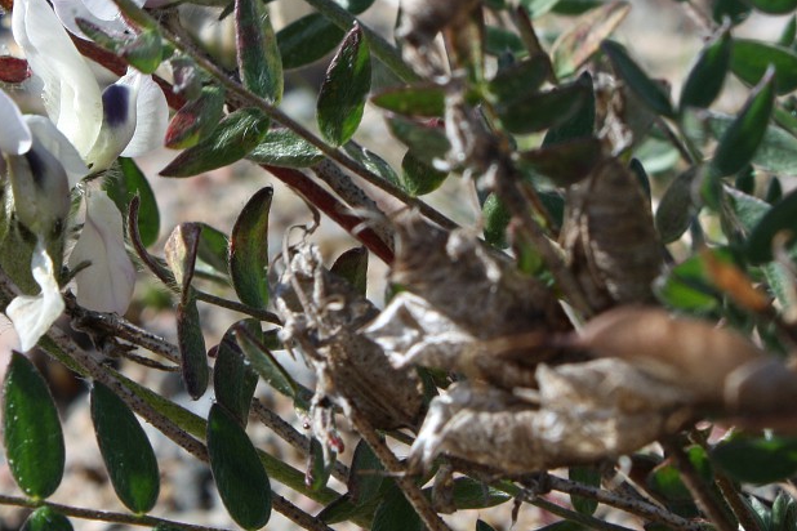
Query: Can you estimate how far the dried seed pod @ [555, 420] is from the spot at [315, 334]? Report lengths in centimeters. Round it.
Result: 2 centimeters
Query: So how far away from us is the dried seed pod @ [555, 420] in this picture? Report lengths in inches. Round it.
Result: 5 inches
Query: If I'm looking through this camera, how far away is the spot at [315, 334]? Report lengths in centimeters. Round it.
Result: 14 centimeters
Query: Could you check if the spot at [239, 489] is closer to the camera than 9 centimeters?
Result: no
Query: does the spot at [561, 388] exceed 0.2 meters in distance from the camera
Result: no
